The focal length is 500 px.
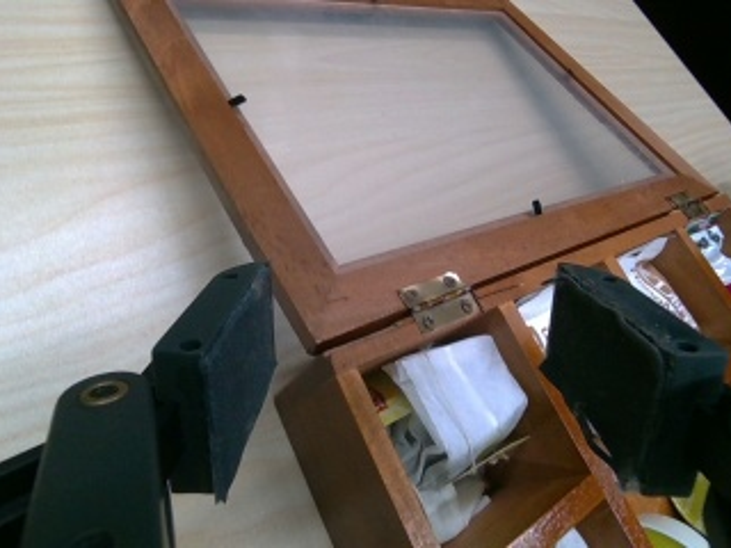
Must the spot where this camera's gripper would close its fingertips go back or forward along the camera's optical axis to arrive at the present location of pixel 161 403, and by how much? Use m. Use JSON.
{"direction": "back", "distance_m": 0.043}

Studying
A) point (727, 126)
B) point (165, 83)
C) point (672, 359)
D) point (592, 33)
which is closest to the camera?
point (672, 359)

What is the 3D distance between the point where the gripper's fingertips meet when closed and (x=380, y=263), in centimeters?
4.1

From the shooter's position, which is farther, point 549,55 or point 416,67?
point 549,55

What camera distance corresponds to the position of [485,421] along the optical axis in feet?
0.462

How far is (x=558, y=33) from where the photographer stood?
1.286ft

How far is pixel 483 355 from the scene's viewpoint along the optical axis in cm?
15.6

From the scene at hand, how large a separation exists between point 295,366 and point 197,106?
0.096m

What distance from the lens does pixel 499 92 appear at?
0.313 meters

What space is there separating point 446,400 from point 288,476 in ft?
0.191

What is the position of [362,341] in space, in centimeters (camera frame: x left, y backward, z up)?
(0.1, -13.3, -1.8)

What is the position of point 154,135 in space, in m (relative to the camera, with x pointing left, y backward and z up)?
(0.082, -0.193, 0.054)

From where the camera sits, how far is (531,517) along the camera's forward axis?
0.133 meters

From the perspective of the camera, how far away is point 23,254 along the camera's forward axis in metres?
0.154

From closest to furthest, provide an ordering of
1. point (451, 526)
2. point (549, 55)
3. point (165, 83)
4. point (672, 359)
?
point (672, 359)
point (451, 526)
point (165, 83)
point (549, 55)

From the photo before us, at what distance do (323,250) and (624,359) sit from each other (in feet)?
0.305

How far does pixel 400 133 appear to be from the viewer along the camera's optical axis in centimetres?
25.5

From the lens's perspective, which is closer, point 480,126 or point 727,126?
point 480,126

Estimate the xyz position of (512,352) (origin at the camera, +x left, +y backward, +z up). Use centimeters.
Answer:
(-4.7, -15.6, -2.5)

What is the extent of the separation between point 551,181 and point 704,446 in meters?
0.244

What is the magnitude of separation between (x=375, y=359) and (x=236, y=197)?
0.212 feet

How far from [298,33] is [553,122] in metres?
0.174

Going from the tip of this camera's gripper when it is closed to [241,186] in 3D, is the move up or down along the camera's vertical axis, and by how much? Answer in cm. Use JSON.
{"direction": "up", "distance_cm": 3.5}

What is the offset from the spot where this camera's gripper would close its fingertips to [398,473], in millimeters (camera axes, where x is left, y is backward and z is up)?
(3, -6, -41)

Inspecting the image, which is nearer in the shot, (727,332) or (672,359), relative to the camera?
(672,359)

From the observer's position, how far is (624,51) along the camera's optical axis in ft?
1.421

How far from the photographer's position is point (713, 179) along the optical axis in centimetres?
39.4
